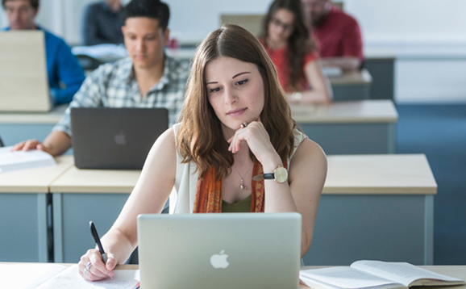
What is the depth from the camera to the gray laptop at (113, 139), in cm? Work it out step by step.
Opposite edges: (71, 126), (168, 126)
Actual size parallel to the image plane ≈ 28.4 cm
Apparent size = 168 − 71 = 97 px
Focal length ≈ 1120 px
Distance = focal length × actual size / apparent size = 1120 × 28.4 / 97 = 327.9 cm
